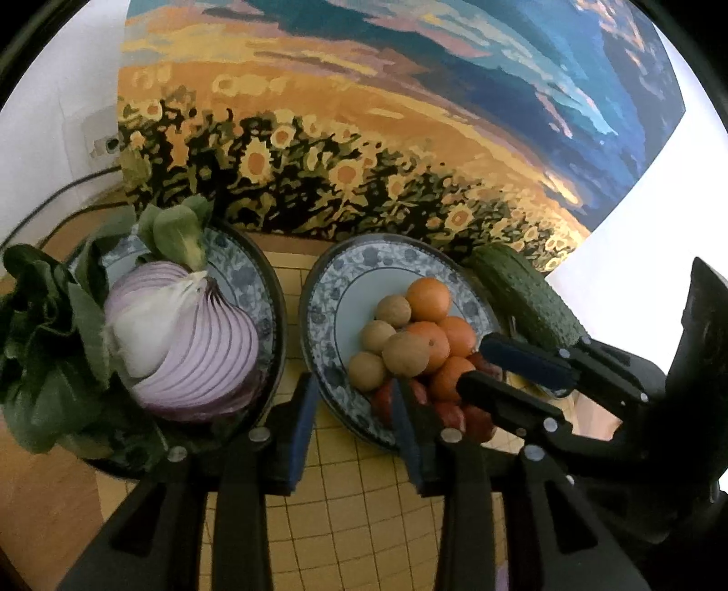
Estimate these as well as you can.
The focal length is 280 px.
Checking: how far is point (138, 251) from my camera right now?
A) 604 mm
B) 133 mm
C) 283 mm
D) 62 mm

B) 133 mm

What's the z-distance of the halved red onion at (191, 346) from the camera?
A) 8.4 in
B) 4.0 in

B) 4.0 in

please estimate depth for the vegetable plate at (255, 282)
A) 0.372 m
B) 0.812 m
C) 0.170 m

C) 0.170 m

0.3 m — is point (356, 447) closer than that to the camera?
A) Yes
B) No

A) Yes

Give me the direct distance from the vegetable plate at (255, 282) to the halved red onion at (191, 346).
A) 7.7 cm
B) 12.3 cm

A) 7.7 cm

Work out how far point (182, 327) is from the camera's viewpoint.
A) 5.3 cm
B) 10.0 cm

B) 10.0 cm

